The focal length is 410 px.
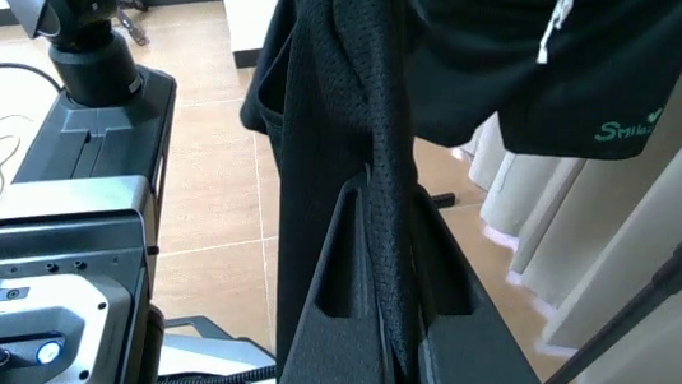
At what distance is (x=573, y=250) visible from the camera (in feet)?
3.345

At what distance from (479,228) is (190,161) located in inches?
42.84

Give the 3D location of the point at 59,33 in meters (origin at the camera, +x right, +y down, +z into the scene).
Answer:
(-0.301, -0.169, 0.447)

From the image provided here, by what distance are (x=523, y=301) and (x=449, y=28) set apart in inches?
35.03

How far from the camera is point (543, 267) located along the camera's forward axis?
1.140m

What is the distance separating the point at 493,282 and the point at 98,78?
111.9 cm

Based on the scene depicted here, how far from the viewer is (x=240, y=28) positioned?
2.048m

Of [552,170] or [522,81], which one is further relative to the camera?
[552,170]

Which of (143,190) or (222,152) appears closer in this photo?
(143,190)

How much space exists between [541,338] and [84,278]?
1.120 metres

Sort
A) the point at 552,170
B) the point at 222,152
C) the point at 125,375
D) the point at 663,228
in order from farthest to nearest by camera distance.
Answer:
the point at 222,152, the point at 552,170, the point at 663,228, the point at 125,375

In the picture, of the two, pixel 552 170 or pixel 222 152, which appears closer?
pixel 552 170

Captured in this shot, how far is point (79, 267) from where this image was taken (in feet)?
1.323

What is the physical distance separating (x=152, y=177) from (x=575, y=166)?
0.870 m

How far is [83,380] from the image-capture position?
0.320 meters

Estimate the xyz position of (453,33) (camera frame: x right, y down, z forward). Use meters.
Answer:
(0.165, -0.232, 0.603)

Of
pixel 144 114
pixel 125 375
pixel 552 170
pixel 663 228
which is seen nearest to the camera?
pixel 125 375

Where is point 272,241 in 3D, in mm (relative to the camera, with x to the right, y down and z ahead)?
(-223, 164, 1341)

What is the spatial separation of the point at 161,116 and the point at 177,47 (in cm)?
182.9

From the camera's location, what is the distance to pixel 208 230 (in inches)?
53.84

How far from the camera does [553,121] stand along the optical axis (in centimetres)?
63.3

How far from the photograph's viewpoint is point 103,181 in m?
0.448

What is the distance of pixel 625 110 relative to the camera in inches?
22.99
